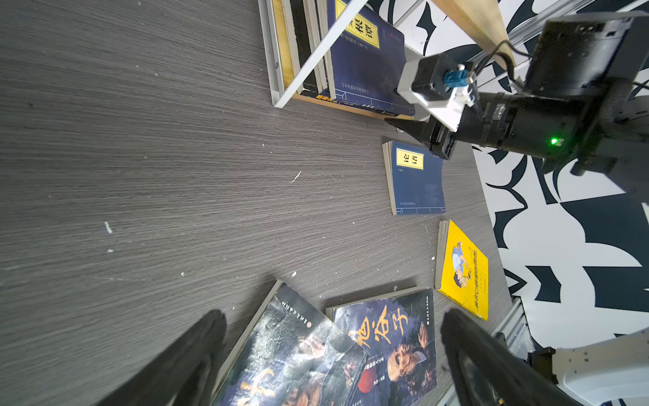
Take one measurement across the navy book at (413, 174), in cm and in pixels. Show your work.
True size ~ 13.0 cm
Opposite edges: (412, 145), (416, 213)
Size in pixels = sqrt((416 - 412)**2 + (213 - 145)**2) = 68 px
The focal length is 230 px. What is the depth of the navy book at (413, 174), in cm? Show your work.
Depth = focal length * true size / size in pixels = 230 * 13.0 / 68 = 44.0 cm
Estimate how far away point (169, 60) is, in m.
0.24
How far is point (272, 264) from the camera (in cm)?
26.4
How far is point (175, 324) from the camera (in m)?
0.20
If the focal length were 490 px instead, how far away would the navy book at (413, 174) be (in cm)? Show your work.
Depth = focal length * true size / size in pixels = 490 * 13.0 / 68 = 93.7 cm
